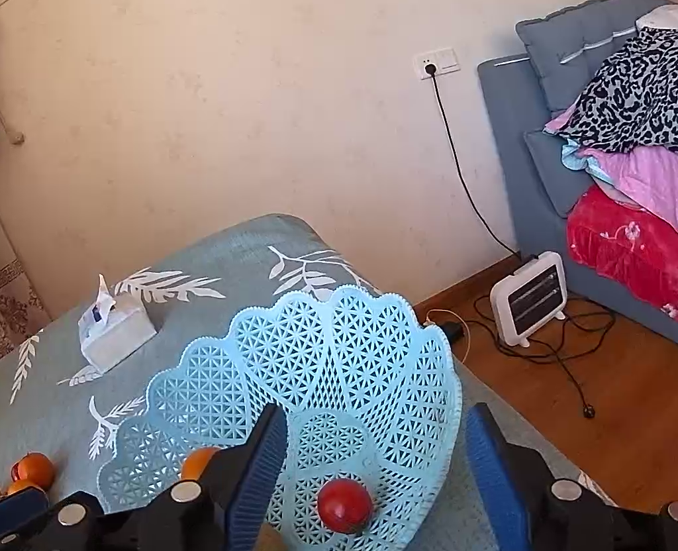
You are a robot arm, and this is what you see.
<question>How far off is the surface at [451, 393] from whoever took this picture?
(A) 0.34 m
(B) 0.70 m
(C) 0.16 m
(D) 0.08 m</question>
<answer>(C)</answer>
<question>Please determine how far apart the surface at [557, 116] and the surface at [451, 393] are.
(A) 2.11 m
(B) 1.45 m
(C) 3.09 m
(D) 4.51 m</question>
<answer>(B)</answer>
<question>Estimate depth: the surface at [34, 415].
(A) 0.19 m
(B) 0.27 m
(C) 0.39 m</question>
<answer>(C)</answer>
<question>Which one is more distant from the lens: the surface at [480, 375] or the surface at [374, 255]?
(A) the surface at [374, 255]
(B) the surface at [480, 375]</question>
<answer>(A)</answer>
